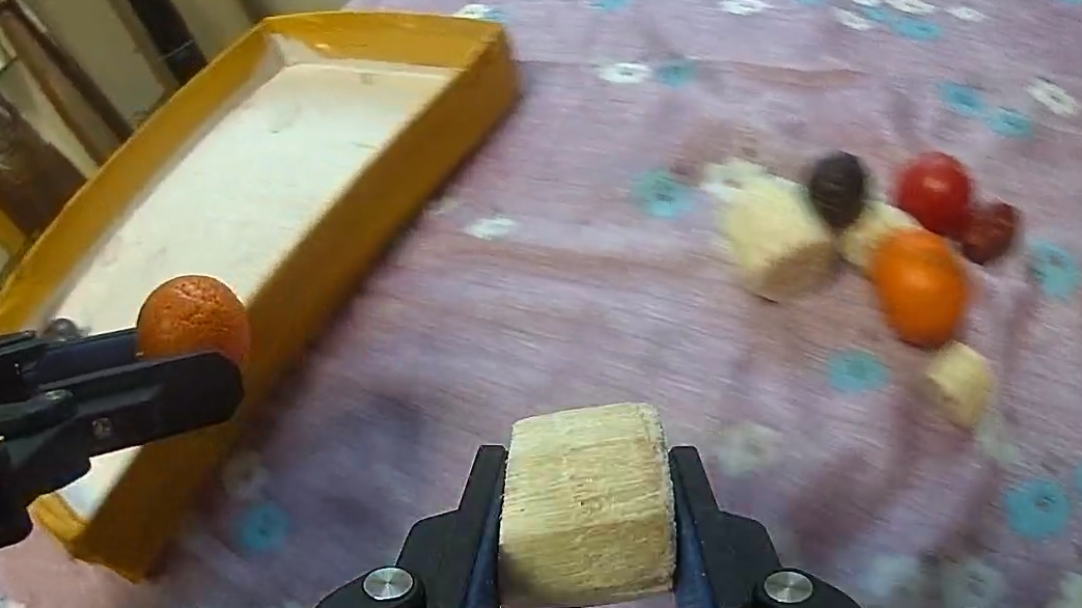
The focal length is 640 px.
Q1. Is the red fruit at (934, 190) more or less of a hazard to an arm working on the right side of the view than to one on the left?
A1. More

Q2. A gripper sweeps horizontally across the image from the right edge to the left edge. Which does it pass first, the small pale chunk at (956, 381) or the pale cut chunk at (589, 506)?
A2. The small pale chunk

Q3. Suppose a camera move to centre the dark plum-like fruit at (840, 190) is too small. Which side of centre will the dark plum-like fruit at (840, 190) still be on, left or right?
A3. Right

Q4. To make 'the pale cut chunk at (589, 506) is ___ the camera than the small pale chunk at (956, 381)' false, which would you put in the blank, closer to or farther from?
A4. Farther from

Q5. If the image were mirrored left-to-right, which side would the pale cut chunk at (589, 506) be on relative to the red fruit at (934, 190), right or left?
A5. Right

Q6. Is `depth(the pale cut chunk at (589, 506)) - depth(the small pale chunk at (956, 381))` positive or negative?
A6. Negative

